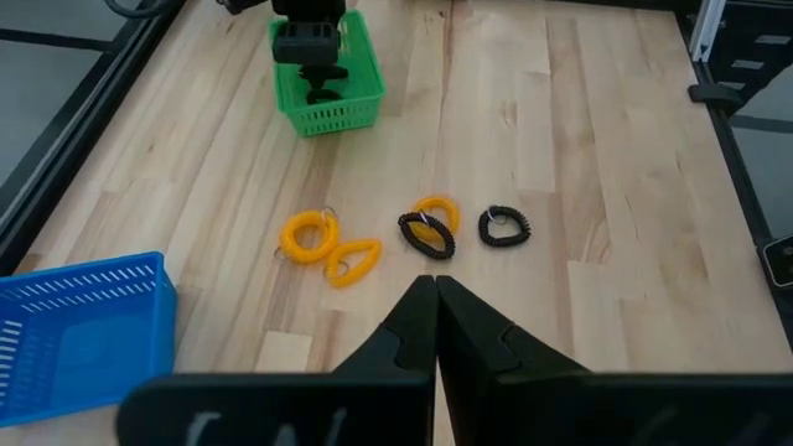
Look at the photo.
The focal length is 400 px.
Of the two ends of the x-interval covering the orange spring keychain located at column 312, row 218 and the black spring keychain located at column 497, row 211, which, right or left, is set by the orange spring keychain located at column 312, row 218? left
Is pulling the orange spring keychain located at column 312, row 218 to the right in the photo a way to move it away from the black spring keychain located at column 497, row 211? no
